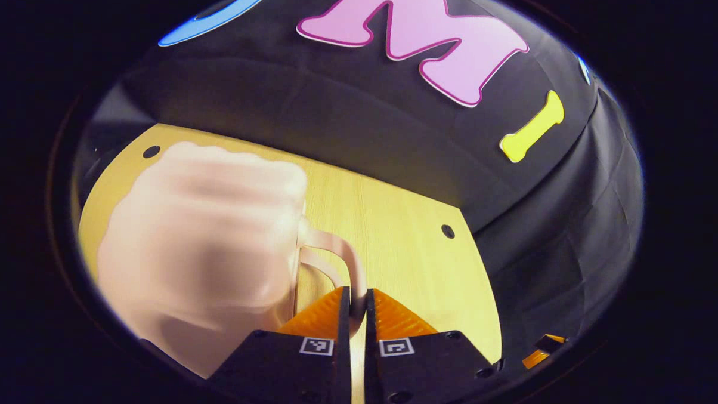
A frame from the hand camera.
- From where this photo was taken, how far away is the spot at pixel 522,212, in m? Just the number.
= 0.64
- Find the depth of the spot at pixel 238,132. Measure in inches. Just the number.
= 13
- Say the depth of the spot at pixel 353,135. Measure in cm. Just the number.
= 38
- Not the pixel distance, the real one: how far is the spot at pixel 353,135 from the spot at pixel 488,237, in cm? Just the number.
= 86
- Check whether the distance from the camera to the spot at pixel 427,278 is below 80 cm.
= Yes.
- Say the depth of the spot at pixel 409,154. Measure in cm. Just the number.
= 42
